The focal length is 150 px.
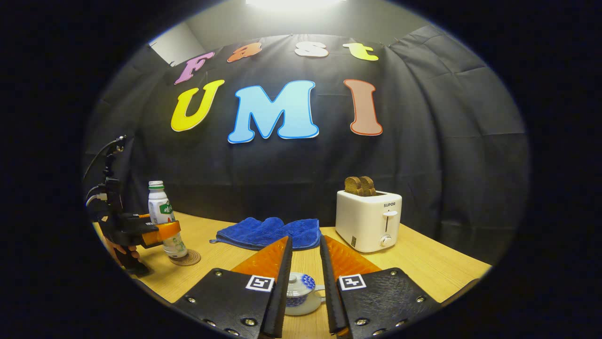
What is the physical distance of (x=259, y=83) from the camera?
1.848 ft

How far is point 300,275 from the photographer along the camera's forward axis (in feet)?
0.576

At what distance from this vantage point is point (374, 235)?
0.300 m

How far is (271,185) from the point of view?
0.555 metres

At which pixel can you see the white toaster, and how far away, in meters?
(368, 220), 0.307 meters

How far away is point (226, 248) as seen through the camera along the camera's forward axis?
1.119 feet

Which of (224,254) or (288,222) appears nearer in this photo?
(224,254)

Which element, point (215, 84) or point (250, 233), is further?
point (215, 84)

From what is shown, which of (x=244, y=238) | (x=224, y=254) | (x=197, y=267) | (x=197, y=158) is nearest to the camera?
(x=197, y=267)

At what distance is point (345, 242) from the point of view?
0.402 metres

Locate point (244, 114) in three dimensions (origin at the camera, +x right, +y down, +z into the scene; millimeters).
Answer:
(-243, -283, 551)

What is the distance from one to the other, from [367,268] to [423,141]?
2.229 feet

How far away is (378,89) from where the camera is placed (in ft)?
1.819

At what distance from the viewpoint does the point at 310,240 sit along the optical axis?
1.263ft

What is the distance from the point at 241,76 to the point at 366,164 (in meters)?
0.773

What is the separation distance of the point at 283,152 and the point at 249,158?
139 mm

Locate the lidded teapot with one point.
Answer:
[301,292]

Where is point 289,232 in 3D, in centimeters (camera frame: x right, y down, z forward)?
(-3.6, 20.1, 41.6)

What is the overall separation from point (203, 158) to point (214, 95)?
36.0 cm
